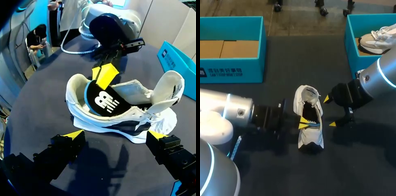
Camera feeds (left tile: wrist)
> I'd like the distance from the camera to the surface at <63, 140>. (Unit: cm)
7.1 centimeters.
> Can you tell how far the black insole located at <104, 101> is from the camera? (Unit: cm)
15.3 centimeters.
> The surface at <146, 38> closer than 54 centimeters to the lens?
No.
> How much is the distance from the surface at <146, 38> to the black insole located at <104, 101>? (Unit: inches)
72.3 inches.
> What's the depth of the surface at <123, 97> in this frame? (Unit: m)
0.172 meters.
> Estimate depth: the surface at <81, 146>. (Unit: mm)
96 millimeters.
